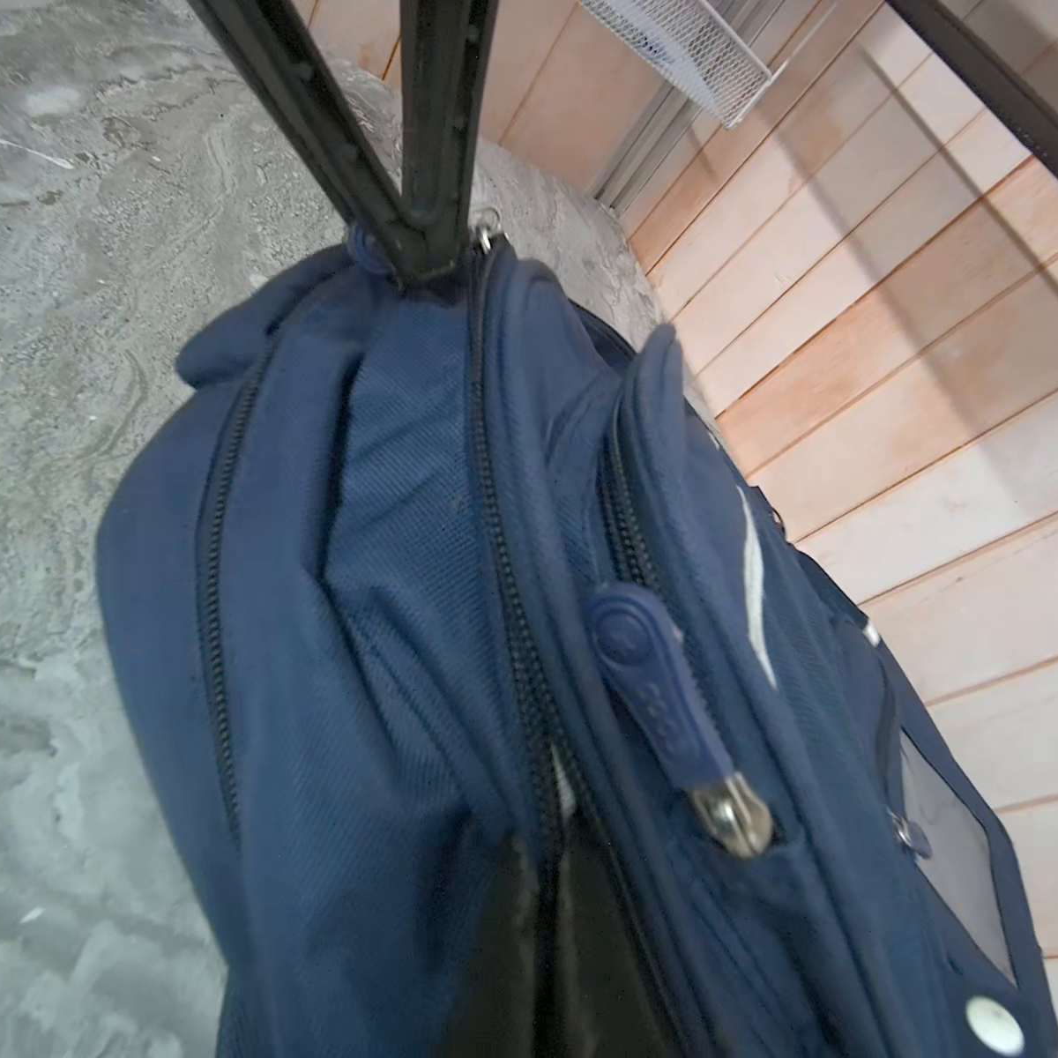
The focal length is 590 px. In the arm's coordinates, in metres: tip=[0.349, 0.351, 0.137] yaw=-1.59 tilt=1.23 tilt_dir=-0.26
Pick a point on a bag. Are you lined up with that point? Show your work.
Bag: at (567, 799)
Where the gripper would land, going straight down: (535, 855)
Error right in the image ≈ -0.004 m
Error up in the image ≈ 0.004 m
Image right, in the arm's axes = (cos(yaw), sin(yaw)) = (cos(-1.59), sin(-1.59)) = (-0.019, -1.000)
Image up, in the arm's axes = (-sin(yaw), cos(yaw)) = (1.000, -0.019)
Move = error right × image right + error up × image up = -0.004 × (-0.019, -1.000) + 0.004 × (1.000, -0.019) = (0.004, 0.004) m
New position = tip + move = (0.349, 0.351) + (0.004, 0.004) = (0.353, 0.355) m
Distance to move = √(0.004² + 0.004²) = 0.006 m
Lined up (within 0.02 m)? 0.006 < 0.02, so yes
